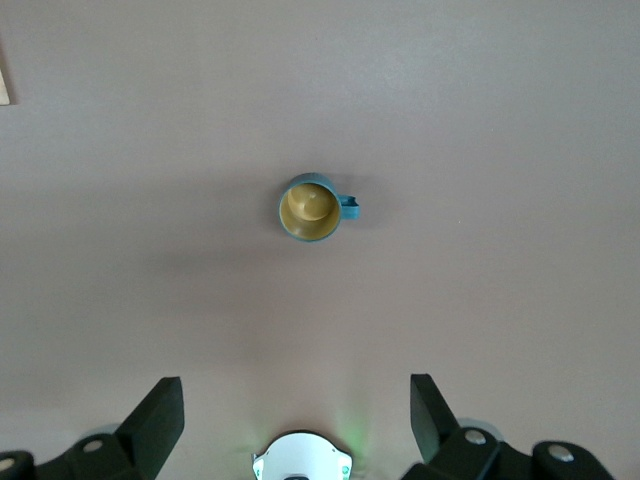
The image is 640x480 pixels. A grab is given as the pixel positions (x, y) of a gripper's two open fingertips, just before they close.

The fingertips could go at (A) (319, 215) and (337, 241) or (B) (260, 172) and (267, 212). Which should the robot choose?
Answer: A

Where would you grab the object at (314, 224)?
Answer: [[319, 241], [322, 177]]

